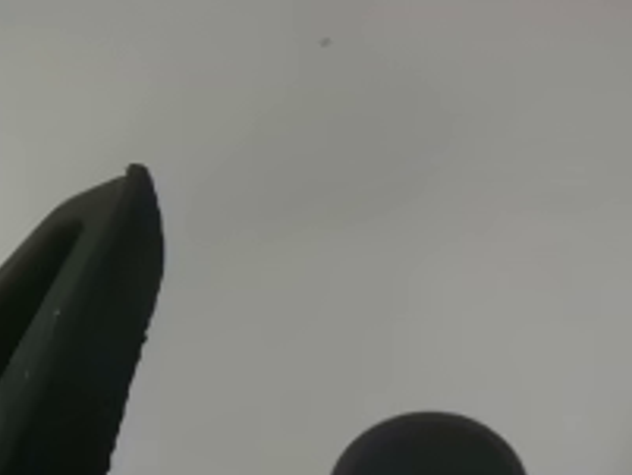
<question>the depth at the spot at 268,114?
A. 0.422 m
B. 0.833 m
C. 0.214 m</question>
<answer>A</answer>
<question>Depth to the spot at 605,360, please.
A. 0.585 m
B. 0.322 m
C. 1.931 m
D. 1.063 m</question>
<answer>B</answer>
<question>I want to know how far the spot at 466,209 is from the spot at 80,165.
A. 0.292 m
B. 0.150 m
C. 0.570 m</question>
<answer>B</answer>
